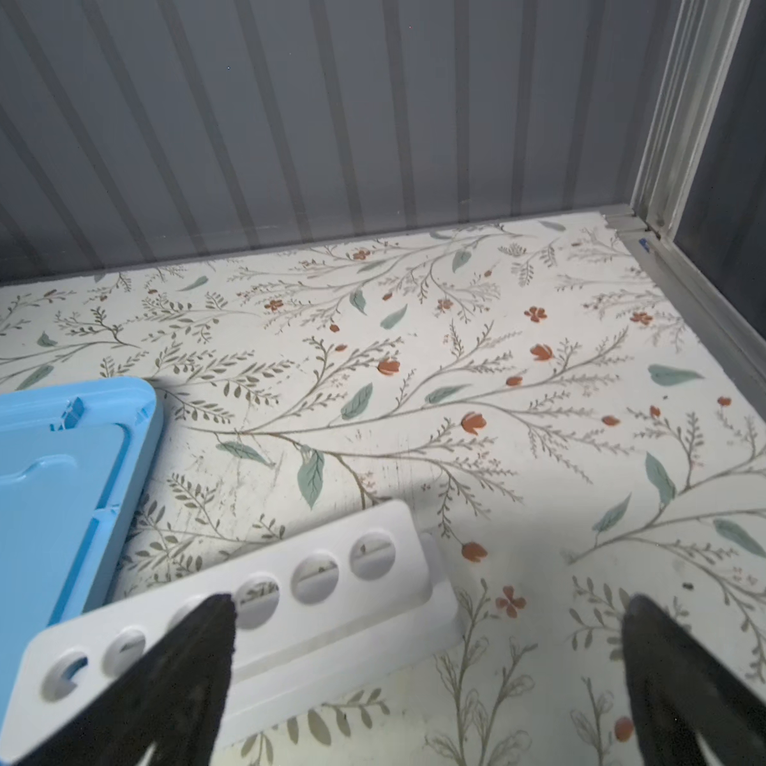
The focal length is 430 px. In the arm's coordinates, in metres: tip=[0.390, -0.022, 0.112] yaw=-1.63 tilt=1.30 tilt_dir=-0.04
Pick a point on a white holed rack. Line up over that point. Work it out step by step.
White holed rack: at (315, 597)
Where the gripper would land: (440, 726)
Error right in the image ~ -0.042 m
Error up in the image ~ 0.028 m
Image right, in the arm's axes = (cos(yaw), sin(yaw)) = (cos(-1.63), sin(-1.63)) = (-0.059, -0.998)
Image up, in the arm's axes = (-sin(yaw), cos(yaw)) = (0.998, -0.059)
Move = error right * image right + error up * image up = -0.042 * (-0.059, -0.998) + 0.028 * (0.998, -0.059) = (0.030, 0.040) m
Target = tip + move = (0.390, -0.022) + (0.030, 0.040) = (0.420, 0.018) m
Length of the move = sqrt(0.030**2 + 0.040**2) = 0.050 m
Already lined up (within 0.02 m)? 0.050 >= 0.02, so no
